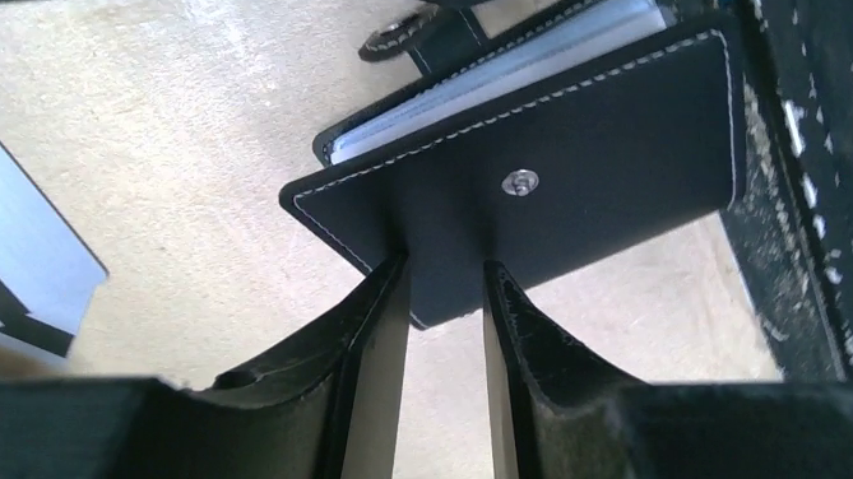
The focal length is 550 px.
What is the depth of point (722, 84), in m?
0.12
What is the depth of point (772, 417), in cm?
3.2
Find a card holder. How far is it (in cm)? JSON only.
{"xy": [624, 130], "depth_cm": 12.9}
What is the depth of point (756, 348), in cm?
19.9
